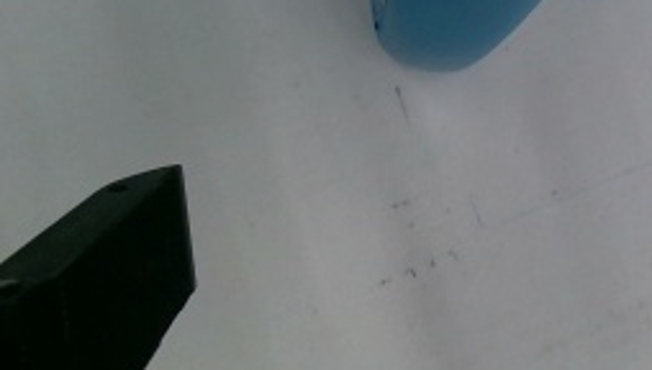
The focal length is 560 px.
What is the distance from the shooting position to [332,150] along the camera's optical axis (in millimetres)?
222

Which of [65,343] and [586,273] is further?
[586,273]

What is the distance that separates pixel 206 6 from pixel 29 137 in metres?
0.086

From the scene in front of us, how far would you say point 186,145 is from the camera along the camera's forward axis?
0.227 m

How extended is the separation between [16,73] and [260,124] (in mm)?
96

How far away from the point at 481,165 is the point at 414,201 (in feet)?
0.100

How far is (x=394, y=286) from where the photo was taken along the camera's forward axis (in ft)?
0.735

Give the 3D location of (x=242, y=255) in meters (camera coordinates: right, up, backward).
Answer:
(-0.032, -0.028, -0.228)

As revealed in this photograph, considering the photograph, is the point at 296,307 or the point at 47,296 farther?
the point at 296,307

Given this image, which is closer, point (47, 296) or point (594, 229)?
point (47, 296)

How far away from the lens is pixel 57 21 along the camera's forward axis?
0.227 m

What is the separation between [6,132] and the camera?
0.760ft

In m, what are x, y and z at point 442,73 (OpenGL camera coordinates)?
(0.046, 0.044, -0.216)

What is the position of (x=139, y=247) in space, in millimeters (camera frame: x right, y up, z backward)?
(-27, -9, -85)

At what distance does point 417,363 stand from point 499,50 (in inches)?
5.12

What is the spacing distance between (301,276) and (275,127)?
0.196ft

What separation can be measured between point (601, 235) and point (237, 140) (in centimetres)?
15.1

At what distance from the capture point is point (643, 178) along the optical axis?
0.212 meters

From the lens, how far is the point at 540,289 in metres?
0.219

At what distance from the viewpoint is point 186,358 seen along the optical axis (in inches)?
9.17

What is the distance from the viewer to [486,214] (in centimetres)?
21.9
